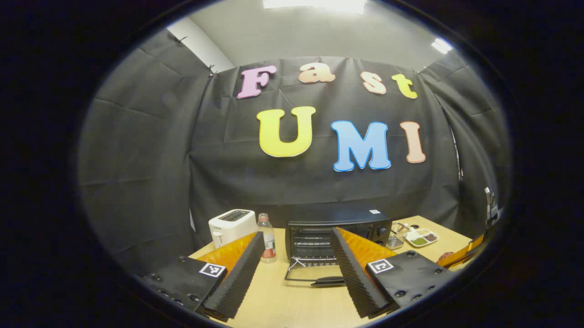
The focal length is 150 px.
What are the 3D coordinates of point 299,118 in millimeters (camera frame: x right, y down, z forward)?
(42, -329, 827)

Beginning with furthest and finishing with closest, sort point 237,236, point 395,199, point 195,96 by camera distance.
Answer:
1. point 195,96
2. point 395,199
3. point 237,236

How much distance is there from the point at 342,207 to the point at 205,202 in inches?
33.63

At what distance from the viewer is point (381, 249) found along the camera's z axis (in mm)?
80

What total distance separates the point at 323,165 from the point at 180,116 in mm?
1002

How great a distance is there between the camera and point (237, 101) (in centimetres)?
90.4

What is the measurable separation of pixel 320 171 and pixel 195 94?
3.763 feet

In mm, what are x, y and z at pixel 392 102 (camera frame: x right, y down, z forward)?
(722, -528, 770)

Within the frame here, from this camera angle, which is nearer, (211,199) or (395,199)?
(395,199)

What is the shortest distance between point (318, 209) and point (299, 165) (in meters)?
0.329

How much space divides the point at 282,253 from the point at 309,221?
9.88 inches

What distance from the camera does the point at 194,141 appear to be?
0.870 m

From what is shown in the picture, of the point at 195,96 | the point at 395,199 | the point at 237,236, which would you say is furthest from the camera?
the point at 195,96

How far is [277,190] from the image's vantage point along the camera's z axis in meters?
0.819

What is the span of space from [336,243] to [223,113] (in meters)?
1.058

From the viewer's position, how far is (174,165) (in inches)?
26.43

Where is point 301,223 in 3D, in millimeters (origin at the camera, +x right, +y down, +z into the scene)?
(31, 205, 430)

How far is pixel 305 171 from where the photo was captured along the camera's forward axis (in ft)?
2.652

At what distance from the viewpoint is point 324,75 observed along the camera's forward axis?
856mm

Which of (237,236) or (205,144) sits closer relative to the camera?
(237,236)

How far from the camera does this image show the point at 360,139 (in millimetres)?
779

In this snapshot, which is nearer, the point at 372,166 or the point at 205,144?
the point at 372,166

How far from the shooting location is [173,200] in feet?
2.053
